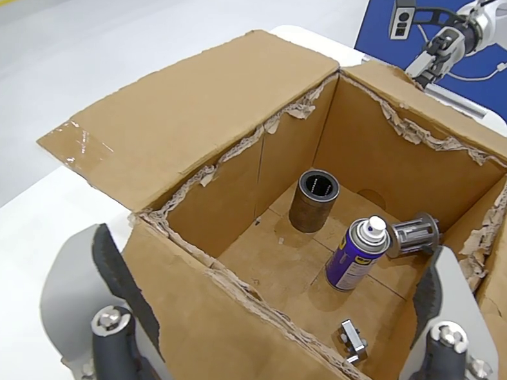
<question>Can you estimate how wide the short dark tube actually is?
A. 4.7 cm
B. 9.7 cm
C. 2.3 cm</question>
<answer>A. 4.7 cm</answer>
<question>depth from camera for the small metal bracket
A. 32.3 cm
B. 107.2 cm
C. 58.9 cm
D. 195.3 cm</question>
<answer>A. 32.3 cm</answer>
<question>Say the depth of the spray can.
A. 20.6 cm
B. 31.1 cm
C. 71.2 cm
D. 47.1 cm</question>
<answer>B. 31.1 cm</answer>
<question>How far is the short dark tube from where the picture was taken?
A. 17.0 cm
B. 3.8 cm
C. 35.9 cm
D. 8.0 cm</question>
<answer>C. 35.9 cm</answer>
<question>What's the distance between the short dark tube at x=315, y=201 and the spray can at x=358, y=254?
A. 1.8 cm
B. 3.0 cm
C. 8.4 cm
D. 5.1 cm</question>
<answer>C. 8.4 cm</answer>
